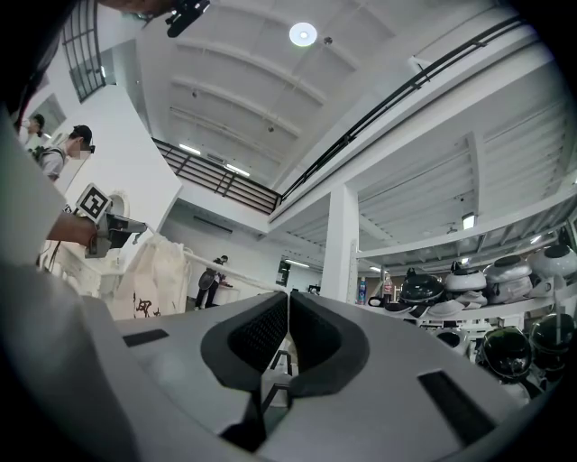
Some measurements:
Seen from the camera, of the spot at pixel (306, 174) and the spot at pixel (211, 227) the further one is the spot at pixel (211, 227).
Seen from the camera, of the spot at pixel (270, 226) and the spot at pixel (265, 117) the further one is the spot at pixel (265, 117).
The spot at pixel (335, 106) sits 2.72 m from the camera.
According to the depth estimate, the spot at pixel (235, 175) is 3.53 m from the camera.
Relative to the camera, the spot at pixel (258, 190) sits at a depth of 3.75 m.
